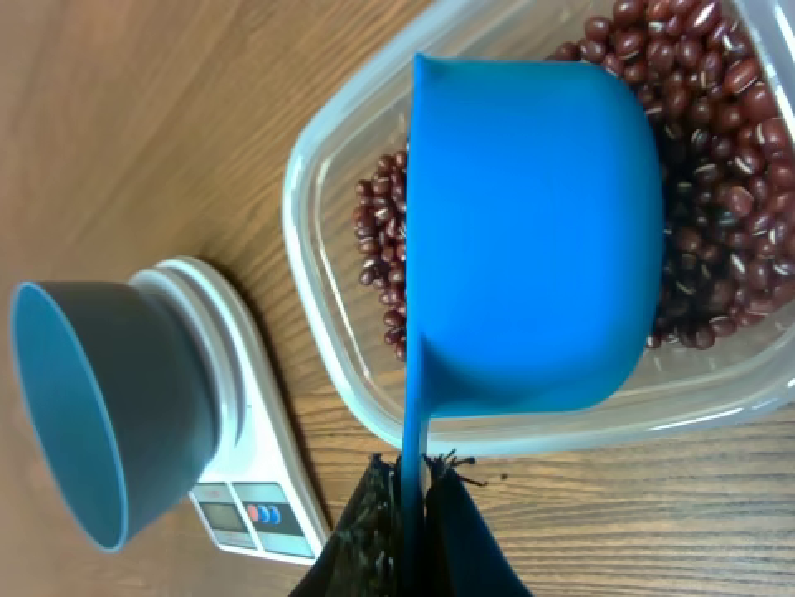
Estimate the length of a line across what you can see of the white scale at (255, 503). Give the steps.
Actual size: about 21.8 cm
Opposite edges: (169, 259), (275, 559)
Size in the image = sqrt((275 - 169)^2 + (559 - 259)^2) = 318 px
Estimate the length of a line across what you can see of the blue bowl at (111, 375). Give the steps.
Actual size: about 13.8 cm
Opposite edges: (72, 282), (163, 511)
Size in the image = sqrt((163 - 72)^2 + (511 - 282)^2) = 246 px
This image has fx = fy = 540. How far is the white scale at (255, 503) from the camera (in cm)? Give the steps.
Depth = focal length * actual size / size in the image = 540 * 21.8 / 318 = 37.0 cm
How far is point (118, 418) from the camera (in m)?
0.26
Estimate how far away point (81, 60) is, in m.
0.44
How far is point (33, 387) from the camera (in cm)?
37.0
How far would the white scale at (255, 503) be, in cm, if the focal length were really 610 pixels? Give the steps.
Depth = focal length * actual size / size in the image = 610 * 21.8 / 318 = 41.8 cm
